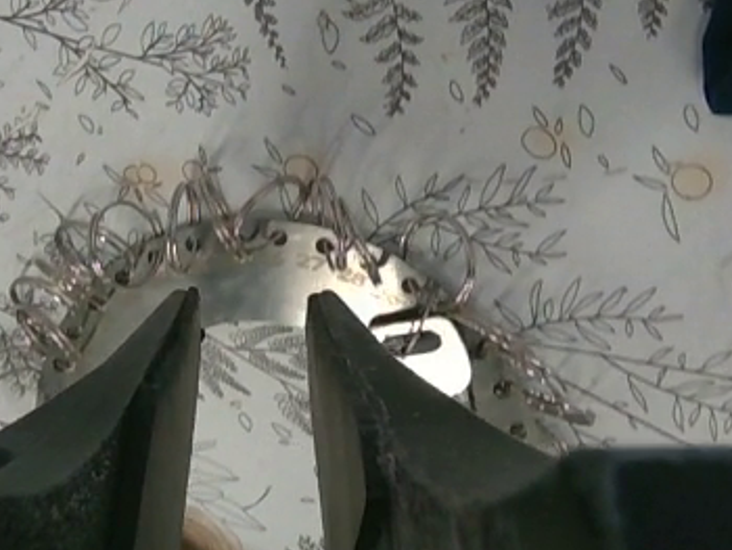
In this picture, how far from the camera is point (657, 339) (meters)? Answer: 0.205 meters.
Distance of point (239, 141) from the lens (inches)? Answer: 7.8 inches.
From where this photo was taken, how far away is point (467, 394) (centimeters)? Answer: 21.0 centimeters.
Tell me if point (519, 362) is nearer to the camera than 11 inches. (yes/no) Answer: Yes.
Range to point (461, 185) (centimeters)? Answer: 19.6 centimeters.
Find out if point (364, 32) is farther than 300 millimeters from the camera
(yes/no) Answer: No.
